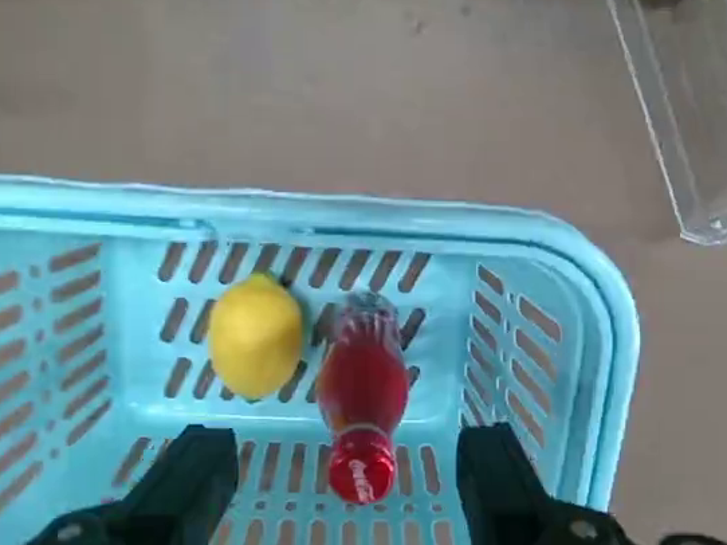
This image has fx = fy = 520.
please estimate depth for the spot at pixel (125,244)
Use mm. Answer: 370 millimetres
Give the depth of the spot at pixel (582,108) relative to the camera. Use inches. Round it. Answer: 14 inches
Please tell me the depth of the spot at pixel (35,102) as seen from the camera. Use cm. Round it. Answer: 35 centimetres
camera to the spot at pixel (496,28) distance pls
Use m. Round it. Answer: 0.34 metres
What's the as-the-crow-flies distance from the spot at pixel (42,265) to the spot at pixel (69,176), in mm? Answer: 93 millimetres
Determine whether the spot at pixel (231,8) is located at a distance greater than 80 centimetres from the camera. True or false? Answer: False
